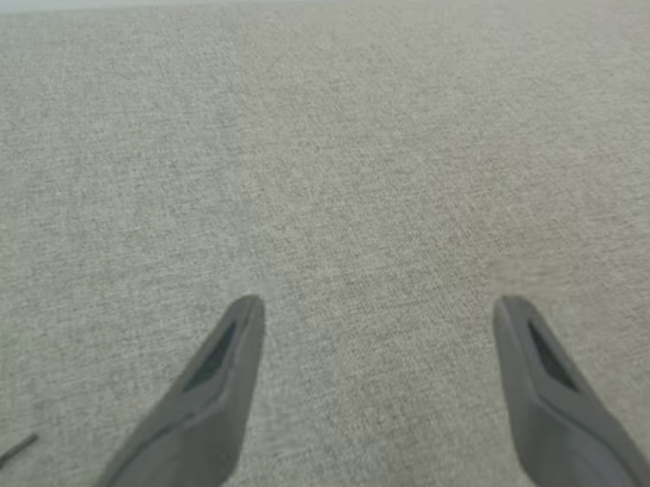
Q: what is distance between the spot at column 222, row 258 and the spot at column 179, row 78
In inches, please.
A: 3.8 inches
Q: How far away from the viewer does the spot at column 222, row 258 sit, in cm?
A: 16.2 centimeters
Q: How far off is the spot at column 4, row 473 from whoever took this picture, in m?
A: 0.120 meters
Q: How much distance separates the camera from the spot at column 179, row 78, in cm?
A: 22.7 centimeters
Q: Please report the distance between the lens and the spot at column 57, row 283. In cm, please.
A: 15.3 centimeters
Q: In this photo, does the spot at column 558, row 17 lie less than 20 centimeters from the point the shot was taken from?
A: no
